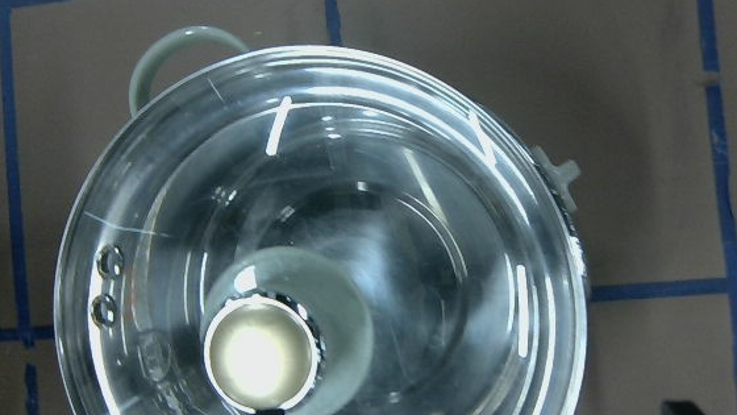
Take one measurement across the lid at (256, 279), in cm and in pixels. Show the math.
Actual size: about 24.2 cm
Opposite edges: (57, 279), (583, 279)
Apparent size = 583 - 57 = 526 px
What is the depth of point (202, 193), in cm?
32.0
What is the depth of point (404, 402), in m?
0.35
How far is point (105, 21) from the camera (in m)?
0.43
